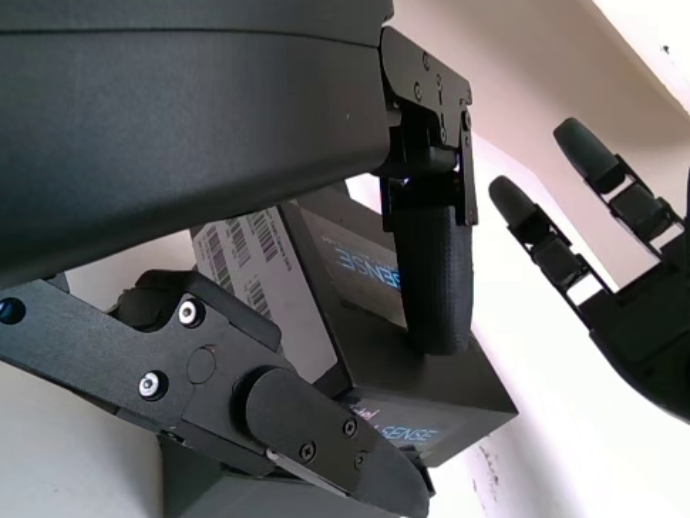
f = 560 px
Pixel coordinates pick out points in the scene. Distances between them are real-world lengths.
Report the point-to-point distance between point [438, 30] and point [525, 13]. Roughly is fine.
4 inches
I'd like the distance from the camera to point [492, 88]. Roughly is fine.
26 inches
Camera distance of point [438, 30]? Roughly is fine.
24 inches
